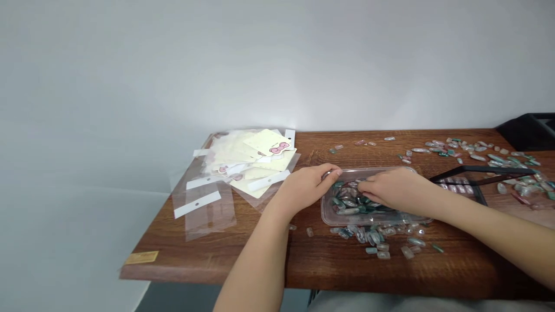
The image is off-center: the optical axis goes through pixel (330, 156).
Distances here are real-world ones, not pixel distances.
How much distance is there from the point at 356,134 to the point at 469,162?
0.262 m

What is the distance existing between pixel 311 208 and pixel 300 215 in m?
0.025

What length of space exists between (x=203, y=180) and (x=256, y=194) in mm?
137

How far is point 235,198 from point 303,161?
17.4 cm

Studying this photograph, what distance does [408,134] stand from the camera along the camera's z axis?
35.4 cm

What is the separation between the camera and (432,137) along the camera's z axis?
0.347m

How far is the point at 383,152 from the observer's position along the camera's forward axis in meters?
0.329

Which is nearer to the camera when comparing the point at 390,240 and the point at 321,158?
the point at 390,240

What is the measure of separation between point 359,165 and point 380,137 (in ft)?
0.386

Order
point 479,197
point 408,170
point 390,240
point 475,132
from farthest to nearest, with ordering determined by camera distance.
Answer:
point 475,132 → point 479,197 → point 390,240 → point 408,170

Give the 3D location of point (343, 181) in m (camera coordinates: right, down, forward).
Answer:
(0.027, 0.070, 0.289)

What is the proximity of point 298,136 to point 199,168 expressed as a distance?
0.800 ft

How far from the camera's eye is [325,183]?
0.719ft

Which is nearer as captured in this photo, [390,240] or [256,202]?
[390,240]

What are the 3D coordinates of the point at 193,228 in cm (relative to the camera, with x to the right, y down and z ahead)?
(-26.1, 18.1, 26.2)

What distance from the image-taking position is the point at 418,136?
1.152 feet

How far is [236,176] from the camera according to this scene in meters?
0.317

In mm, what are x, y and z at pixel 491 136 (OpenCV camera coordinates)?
(390, -64, 335)

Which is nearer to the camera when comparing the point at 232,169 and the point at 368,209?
the point at 368,209

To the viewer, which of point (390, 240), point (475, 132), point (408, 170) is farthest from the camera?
point (475, 132)

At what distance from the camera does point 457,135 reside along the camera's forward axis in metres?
0.342

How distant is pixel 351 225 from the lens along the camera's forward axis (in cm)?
24.5

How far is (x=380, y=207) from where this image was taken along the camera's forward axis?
0.812ft
